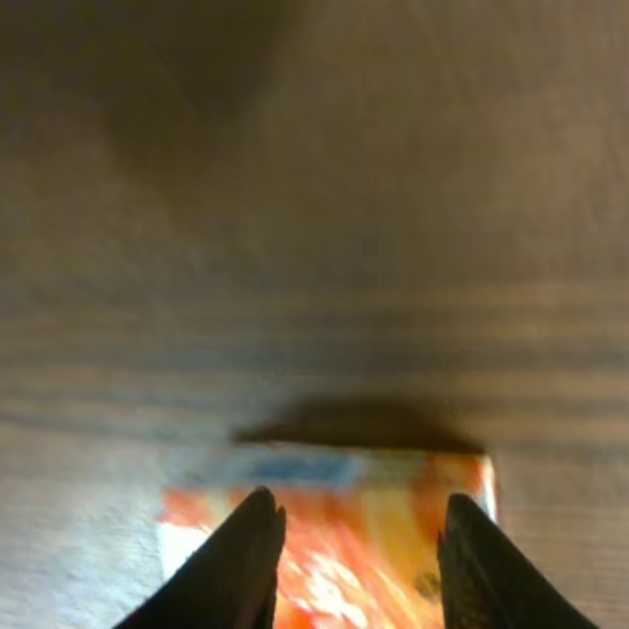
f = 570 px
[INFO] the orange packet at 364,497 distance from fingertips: 0.018m.
